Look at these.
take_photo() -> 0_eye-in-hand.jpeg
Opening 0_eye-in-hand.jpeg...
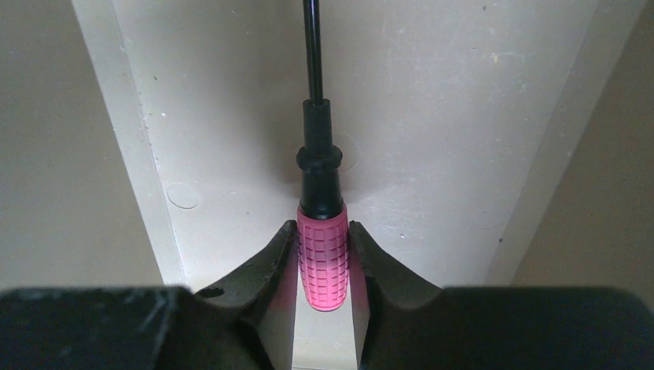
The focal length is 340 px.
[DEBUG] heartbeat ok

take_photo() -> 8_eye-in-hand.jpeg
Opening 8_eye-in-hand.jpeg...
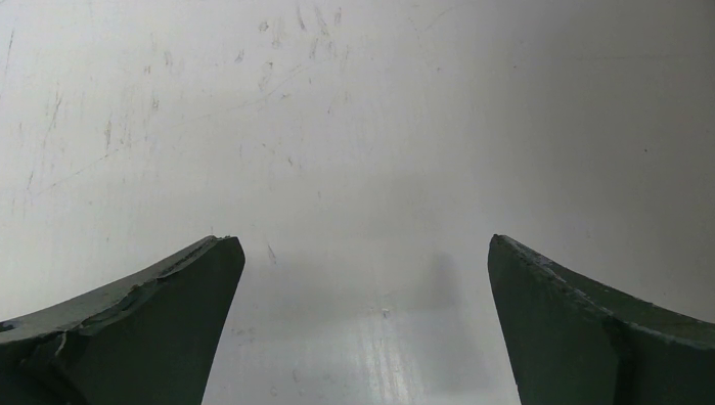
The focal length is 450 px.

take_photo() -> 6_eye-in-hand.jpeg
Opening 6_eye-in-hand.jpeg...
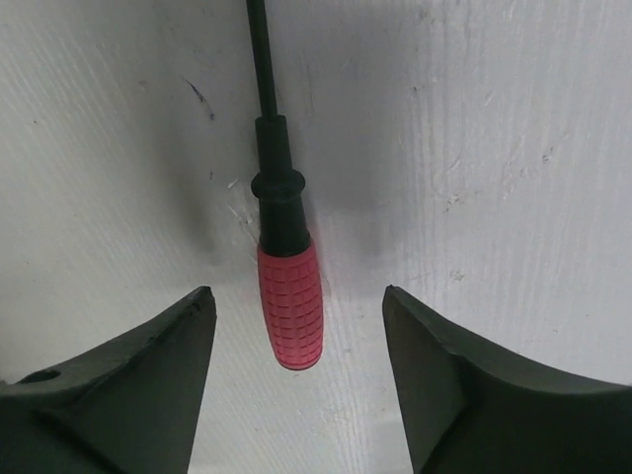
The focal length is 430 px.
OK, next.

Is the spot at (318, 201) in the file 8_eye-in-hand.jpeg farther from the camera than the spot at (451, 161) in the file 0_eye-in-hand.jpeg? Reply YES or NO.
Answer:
YES
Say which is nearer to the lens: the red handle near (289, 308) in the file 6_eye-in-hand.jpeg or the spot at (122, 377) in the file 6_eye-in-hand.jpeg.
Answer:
The spot at (122, 377) in the file 6_eye-in-hand.jpeg
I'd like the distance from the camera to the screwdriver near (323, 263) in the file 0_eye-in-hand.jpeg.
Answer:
13.4cm
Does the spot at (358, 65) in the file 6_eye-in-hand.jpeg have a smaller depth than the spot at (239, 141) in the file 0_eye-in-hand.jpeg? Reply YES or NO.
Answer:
YES
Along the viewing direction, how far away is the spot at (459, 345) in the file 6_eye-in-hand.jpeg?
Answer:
9.0cm
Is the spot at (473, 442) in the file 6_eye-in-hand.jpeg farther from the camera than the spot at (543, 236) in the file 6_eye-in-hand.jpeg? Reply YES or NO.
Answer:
NO
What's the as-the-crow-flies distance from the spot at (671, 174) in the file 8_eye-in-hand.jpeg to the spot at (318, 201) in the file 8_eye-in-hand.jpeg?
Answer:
16.6cm
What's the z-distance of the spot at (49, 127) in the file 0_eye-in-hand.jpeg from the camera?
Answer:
11.0cm
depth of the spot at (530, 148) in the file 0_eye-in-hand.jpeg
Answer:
14.1cm
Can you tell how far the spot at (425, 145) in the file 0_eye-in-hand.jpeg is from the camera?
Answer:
14.4cm
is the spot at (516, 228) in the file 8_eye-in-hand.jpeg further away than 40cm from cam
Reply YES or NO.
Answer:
NO
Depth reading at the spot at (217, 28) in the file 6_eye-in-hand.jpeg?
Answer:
10.9cm
